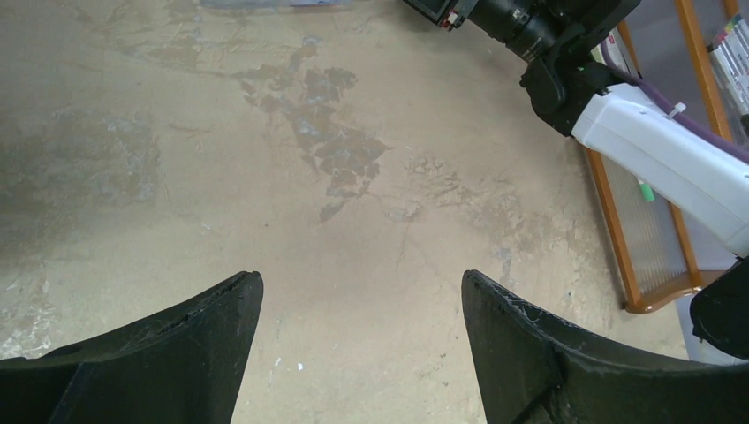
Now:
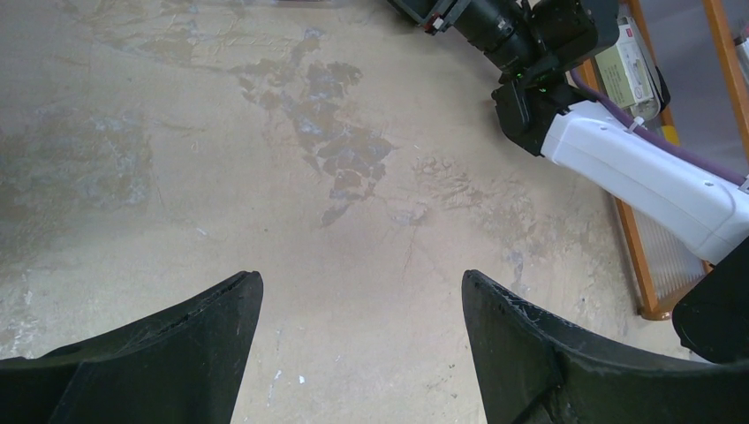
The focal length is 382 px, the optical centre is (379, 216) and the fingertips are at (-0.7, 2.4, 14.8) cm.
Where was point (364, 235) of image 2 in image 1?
[359, 231]
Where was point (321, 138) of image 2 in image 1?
[319, 139]
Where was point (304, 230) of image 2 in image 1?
[302, 225]
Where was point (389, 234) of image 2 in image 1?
[382, 230]
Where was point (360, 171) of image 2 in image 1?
[355, 170]
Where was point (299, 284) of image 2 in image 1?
[298, 277]
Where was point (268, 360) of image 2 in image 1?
[269, 348]
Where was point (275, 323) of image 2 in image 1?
[275, 313]
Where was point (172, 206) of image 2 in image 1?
[179, 202]
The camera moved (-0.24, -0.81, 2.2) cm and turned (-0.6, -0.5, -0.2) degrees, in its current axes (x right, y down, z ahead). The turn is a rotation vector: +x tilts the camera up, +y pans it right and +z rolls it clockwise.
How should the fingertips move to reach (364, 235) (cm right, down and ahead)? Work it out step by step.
In image 1: (359, 231)
Lens distortion: small
Corrected for the turn = (359, 231) rotated by (0.6, 0.5, 0.2) degrees = (362, 227)
Disparity in y = 227 − 235 = -8 px, too small to triangulate
Estimated depth ≈ 38.2 cm
Right of the camera = (x − centre x) × depth / focal length = (364 − 379) × 38.2 / 382 = -1.5 cm
Down from the camera = (y − centre y) × depth / focal length = (235 − 216) × 38.2 / 382 = 1.9 cm
Offset = (right, down, depth) − fingertips = (-1.5, 1.9, 38.2) − (-0.7, 2.4, 14.8) = (-0.8, -0.5, 23.4) cm
Between the fingers? no
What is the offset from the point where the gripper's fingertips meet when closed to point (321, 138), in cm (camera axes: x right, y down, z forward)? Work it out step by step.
In image 1: (319, 139)
Lens distortion: small
Corrected for the turn = (319, 139) rotated by (0.6, 0.5, 0.2) degrees = (323, 135)
Disparity in y = 135 − 138 = -3 px, too small to triangulate
Estimated depth ≈ 37.7 cm
Right of the camera = (x − centre x) × depth / focal length = (321 − 379) × 37.7 / 382 = -5.7 cm
Down from the camera = (y − centre y) × depth / focal length = (138 − 216) × 37.7 / 382 = -7.7 cm
Offset = (right, down, depth) − fingertips = (-5.7, -7.7, 37.7) − (-0.7, 2.4, 14.8) = (-5.0, -10.1, 22.9) cm
Between the fingers? no
